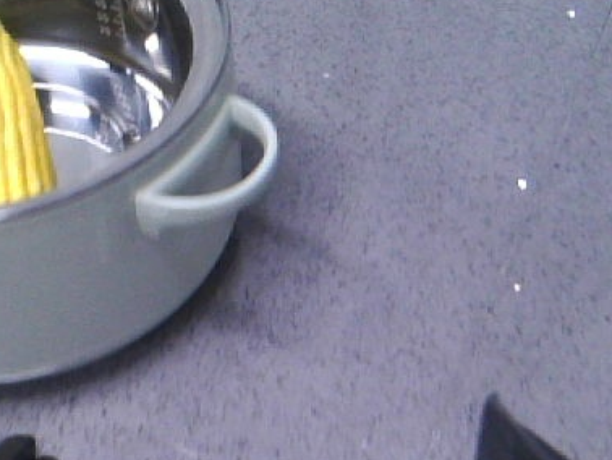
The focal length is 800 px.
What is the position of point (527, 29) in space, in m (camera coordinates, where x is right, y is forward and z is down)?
(0.157, 0.596, -0.142)

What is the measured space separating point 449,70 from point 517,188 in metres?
0.11

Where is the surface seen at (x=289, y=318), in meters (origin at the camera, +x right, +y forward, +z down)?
(-0.009, 0.423, 0.047)

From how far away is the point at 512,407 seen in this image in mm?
400

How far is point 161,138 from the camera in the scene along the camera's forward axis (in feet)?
1.02

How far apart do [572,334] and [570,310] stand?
0.051 feet

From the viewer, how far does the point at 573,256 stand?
465 millimetres

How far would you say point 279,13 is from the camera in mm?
589

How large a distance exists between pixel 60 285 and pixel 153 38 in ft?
0.56

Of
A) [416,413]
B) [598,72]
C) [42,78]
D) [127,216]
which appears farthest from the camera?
[598,72]

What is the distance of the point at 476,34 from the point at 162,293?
0.34 meters

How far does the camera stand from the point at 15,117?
378mm

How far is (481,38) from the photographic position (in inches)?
23.10

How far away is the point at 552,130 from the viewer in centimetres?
53.0

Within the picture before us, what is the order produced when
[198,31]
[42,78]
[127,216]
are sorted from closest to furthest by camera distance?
[127,216] → [198,31] → [42,78]

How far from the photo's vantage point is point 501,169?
0.51 meters

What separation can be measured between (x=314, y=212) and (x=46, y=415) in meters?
0.19

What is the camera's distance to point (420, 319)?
42.9cm

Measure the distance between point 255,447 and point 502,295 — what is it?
163 millimetres

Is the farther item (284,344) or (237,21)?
(237,21)

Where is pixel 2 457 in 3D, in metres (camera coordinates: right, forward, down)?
(-0.039, 0.099, 0.029)

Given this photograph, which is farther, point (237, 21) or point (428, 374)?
point (237, 21)

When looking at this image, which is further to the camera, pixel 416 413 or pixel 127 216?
pixel 416 413
